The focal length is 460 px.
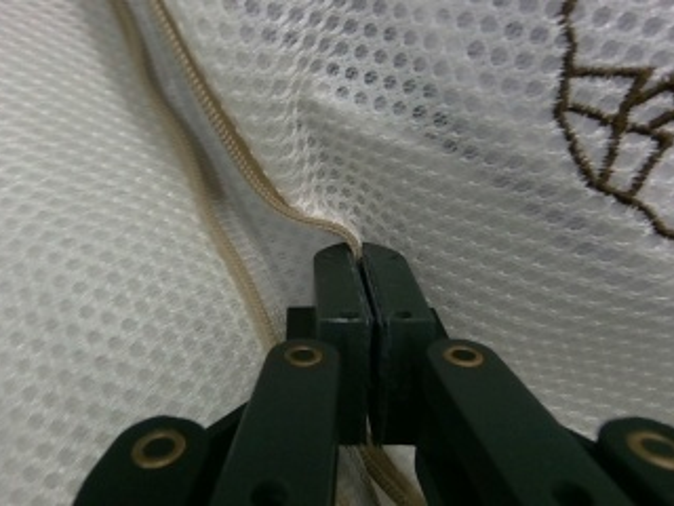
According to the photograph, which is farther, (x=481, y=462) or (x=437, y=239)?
(x=437, y=239)

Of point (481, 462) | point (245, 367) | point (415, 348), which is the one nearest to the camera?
point (481, 462)

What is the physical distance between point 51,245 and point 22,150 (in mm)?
24

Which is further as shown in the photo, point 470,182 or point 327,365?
point 470,182

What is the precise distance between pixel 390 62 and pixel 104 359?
0.275ft

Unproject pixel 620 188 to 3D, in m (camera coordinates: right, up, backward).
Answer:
(0.067, 0.015, -0.111)

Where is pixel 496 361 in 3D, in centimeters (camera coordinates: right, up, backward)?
(2.4, -1.7, -7.1)

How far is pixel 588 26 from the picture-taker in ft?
0.33

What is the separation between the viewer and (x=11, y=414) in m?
0.09

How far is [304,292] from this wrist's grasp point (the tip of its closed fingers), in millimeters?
22

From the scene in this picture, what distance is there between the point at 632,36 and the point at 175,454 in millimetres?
119

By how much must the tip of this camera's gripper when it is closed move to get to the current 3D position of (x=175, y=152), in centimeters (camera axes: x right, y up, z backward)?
(-4.5, 3.2, -0.5)

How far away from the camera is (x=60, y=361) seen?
0.09m

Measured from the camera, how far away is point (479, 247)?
103 millimetres

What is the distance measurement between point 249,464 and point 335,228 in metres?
0.07

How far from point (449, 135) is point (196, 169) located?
64mm

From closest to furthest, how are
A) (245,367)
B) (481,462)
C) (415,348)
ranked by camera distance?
1. (481,462)
2. (415,348)
3. (245,367)

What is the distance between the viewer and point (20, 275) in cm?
8.9

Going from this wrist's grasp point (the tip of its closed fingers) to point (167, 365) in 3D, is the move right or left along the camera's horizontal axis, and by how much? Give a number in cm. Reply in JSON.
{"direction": "left", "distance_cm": 3.9}

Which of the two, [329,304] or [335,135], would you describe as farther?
[335,135]

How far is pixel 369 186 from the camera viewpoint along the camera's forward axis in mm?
112

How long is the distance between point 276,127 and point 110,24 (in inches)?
2.46

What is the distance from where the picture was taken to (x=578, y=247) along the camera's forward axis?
0.313 feet

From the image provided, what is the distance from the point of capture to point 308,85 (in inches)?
4.07

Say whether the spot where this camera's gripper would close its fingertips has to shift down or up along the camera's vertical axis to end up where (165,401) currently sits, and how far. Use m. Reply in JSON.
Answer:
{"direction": "down", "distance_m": 0.024}

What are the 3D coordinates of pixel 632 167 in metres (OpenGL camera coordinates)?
(0.069, 0.020, -0.109)

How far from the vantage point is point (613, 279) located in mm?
95
